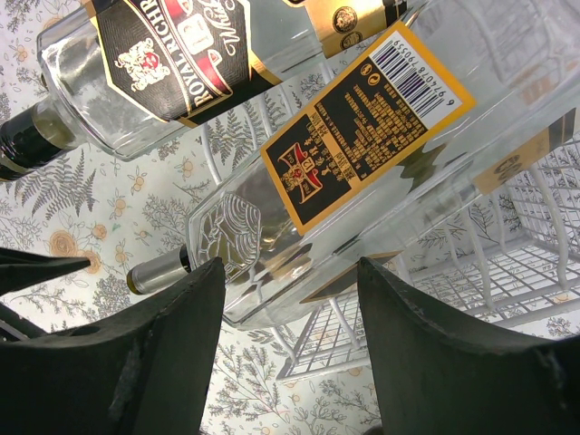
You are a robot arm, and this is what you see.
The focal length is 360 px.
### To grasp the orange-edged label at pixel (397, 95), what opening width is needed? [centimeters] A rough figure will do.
Somewhere near 4 centimeters.

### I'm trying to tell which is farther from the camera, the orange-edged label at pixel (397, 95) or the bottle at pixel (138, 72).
Probably the bottle.

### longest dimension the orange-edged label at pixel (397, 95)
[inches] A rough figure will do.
About 3 inches, I think.

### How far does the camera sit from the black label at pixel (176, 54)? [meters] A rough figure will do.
0.15 meters, roughly.

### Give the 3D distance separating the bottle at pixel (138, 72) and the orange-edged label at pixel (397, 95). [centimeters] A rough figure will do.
Roughly 11 centimeters in a straight line.

